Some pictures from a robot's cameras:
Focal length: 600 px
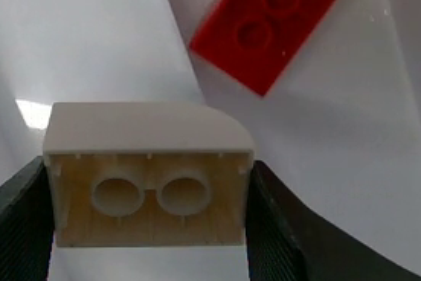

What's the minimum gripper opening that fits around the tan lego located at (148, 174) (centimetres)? 4.5
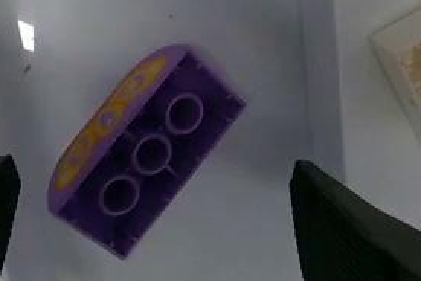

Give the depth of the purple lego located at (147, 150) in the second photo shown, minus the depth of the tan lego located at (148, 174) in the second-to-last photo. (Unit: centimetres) 4.1
